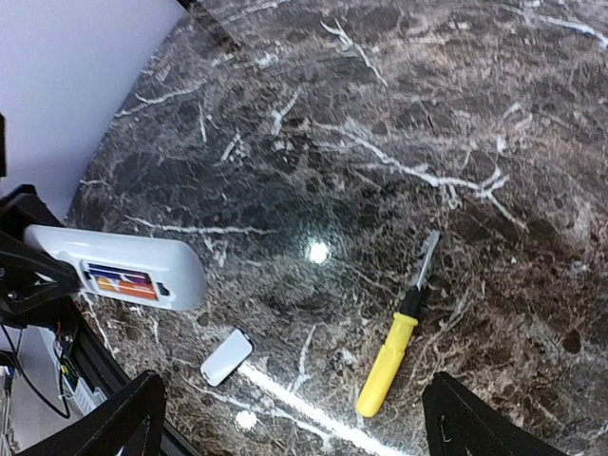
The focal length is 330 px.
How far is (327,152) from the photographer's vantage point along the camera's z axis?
31.4 centimetres

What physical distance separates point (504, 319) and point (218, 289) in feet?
0.86

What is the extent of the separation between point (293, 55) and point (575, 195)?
362mm

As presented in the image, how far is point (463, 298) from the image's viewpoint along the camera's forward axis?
0.708 ft

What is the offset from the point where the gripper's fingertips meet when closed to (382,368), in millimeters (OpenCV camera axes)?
(62, 47, 120)

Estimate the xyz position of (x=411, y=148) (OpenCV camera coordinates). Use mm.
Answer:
(104, -72, 273)

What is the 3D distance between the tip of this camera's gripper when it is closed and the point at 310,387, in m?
0.17

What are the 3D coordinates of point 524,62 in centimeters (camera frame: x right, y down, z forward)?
(23.0, -16.7, 24.0)

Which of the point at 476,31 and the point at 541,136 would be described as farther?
the point at 476,31

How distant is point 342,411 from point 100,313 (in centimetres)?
37.6

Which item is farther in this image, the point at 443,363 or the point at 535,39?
the point at 535,39

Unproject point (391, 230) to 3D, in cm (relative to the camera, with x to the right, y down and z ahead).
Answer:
(7.9, 0.1, 26.0)

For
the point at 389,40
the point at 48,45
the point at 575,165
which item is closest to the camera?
the point at 575,165

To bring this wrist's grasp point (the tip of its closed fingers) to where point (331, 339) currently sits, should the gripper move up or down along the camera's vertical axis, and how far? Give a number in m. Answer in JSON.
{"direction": "down", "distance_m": 0.038}

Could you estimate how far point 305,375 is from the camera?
0.25m

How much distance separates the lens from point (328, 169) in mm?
307

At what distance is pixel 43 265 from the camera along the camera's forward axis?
15.9 centimetres

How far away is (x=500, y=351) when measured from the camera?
7.49 inches

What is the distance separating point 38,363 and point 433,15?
2.893 ft

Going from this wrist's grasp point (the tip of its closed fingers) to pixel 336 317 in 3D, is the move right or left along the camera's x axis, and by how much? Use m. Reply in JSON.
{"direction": "right", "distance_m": 0.034}

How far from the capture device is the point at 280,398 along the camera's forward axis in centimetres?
25.5

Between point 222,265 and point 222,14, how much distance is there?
51.2 centimetres

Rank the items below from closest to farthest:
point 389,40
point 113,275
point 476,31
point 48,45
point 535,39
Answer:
point 113,275 → point 535,39 → point 476,31 → point 389,40 → point 48,45

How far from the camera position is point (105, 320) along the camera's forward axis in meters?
0.40

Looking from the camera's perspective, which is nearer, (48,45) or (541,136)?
(541,136)

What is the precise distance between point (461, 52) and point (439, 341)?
283mm

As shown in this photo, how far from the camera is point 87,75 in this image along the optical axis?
0.57 metres
